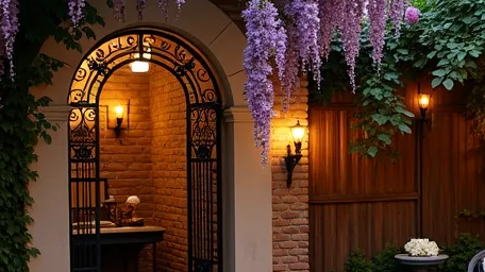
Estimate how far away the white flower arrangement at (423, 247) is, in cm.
901.6
